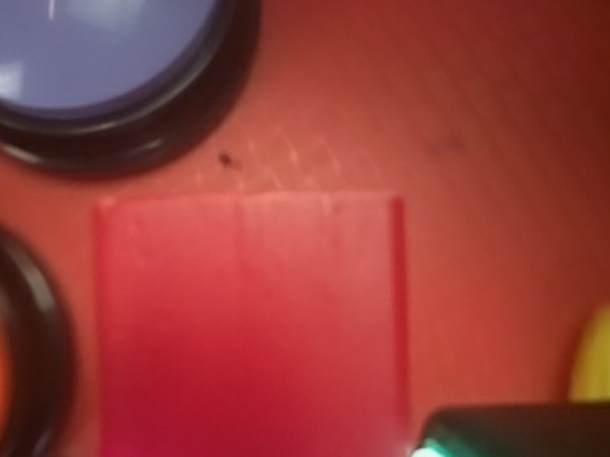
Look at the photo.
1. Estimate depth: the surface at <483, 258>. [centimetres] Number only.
15.5
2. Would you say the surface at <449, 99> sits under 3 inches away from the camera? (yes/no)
No
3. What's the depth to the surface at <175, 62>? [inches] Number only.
4.8
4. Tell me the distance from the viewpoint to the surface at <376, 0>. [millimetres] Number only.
156
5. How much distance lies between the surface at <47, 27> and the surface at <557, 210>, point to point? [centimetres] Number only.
13.7
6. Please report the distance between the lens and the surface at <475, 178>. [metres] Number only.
0.156
